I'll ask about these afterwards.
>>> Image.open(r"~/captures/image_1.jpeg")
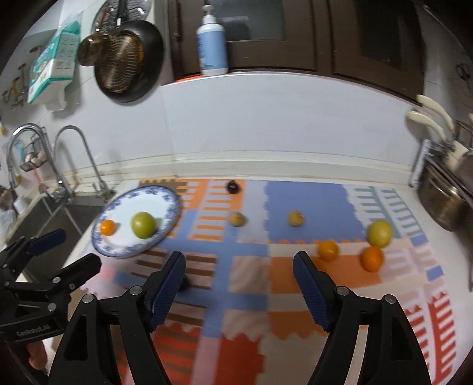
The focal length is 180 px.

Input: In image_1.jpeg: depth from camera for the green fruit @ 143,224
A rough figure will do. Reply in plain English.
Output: Somewhere near 277 mm.
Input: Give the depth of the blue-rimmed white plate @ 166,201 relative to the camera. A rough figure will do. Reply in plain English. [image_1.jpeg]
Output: Roughly 372 mm from the viewpoint.
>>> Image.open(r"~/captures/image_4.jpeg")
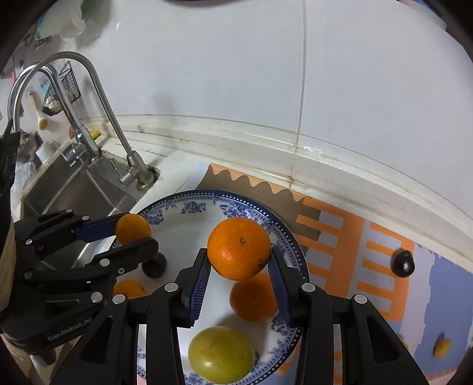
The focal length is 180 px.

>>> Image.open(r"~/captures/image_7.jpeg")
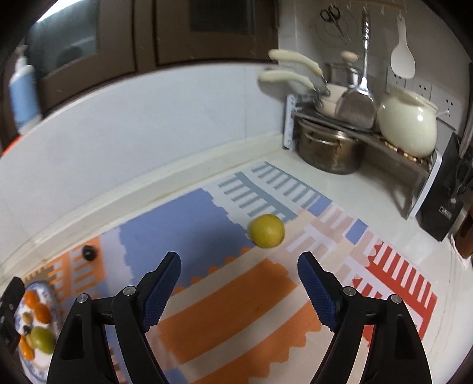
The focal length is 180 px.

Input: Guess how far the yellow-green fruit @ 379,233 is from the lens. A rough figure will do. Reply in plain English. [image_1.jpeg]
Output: About 230 mm from the camera.
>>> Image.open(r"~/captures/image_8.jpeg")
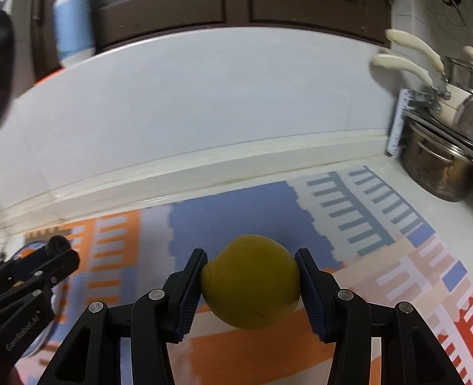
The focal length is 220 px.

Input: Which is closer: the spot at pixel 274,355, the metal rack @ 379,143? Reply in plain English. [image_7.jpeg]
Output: That would be the spot at pixel 274,355.
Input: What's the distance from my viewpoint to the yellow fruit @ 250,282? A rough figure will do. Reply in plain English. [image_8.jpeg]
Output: I'd say 82 mm.
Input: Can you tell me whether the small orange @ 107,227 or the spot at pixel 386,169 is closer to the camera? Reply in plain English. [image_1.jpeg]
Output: Going with the small orange @ 107,227.
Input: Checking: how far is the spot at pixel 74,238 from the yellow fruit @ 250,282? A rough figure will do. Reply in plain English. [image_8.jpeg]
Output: They're about 336 mm apart.
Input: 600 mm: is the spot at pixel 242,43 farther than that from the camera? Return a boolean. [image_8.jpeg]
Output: false
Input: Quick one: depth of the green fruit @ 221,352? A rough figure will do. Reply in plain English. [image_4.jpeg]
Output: 86 mm from the camera.
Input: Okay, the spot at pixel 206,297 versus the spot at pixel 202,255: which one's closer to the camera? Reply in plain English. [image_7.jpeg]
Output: The spot at pixel 206,297, I think.
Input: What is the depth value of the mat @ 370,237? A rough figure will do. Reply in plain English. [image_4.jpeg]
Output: The depth is 165 mm.
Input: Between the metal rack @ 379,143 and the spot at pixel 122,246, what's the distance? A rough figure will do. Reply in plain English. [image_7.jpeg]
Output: Roughly 522 mm.
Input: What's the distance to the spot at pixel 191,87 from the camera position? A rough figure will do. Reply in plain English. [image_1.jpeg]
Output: 331 mm, roughly.
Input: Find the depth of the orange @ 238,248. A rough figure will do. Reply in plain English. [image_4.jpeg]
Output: The depth is 98 mm.
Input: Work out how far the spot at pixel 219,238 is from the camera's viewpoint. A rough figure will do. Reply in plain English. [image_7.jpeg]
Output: I'd estimate 276 mm.
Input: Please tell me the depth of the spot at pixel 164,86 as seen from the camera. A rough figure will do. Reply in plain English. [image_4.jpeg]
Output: 221 mm from the camera.
